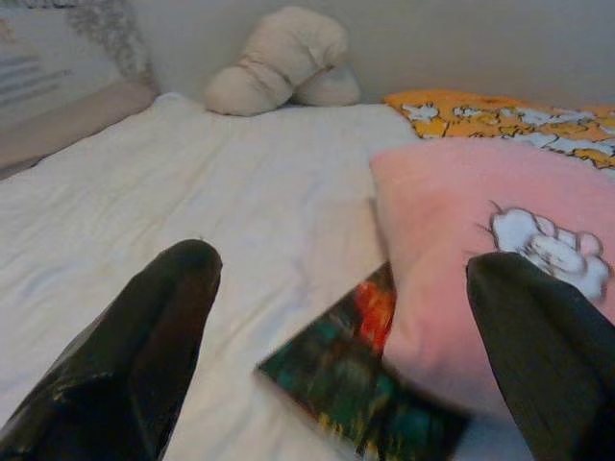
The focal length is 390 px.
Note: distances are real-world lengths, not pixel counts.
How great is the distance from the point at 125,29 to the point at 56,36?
321 mm

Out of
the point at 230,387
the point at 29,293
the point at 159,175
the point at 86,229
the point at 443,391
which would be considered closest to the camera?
the point at 443,391

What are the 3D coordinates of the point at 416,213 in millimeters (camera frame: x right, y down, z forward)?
(93, -16, 340)

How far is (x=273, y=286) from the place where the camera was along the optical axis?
40.5 cm

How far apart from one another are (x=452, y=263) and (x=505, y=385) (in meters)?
0.187

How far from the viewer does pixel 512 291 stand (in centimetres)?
8.4

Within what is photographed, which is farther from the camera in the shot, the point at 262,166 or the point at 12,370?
the point at 262,166

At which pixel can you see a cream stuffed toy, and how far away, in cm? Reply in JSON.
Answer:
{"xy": [279, 57], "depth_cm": 103.8}

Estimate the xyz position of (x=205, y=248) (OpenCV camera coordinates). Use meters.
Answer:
(-0.028, 0.004, 0.101)

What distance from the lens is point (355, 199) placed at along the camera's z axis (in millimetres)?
605

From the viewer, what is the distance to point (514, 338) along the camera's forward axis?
0.081m

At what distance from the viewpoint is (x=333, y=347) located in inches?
12.48

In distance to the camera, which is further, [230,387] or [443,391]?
[230,387]

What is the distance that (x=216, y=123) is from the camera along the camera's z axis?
1.002 m

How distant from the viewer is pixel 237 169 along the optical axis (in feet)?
2.334

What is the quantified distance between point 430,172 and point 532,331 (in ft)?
1.081

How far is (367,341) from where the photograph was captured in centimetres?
32.1

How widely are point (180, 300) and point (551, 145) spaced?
0.984 m
